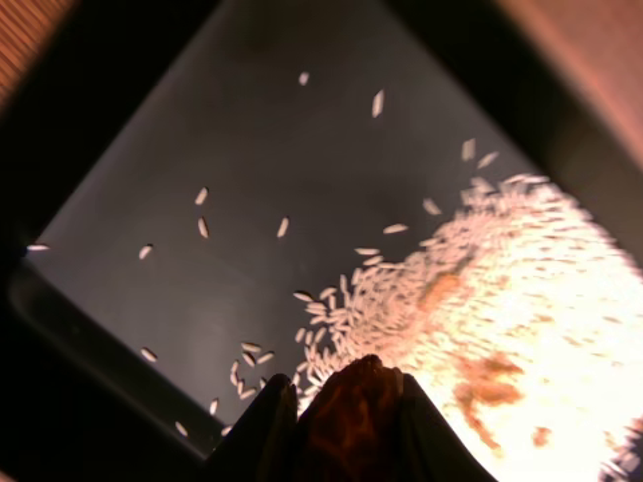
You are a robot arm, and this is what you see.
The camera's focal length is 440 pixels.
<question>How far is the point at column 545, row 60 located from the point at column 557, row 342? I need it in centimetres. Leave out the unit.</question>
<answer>9.1</answer>
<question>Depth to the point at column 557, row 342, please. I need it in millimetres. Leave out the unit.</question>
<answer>143</answer>
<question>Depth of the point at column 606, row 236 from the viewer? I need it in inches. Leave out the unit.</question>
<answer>5.4</answer>
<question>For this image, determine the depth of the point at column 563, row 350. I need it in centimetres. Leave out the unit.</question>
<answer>14.4</answer>
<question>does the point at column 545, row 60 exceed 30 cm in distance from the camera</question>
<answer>no</answer>
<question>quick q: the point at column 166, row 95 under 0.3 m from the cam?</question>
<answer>yes</answer>
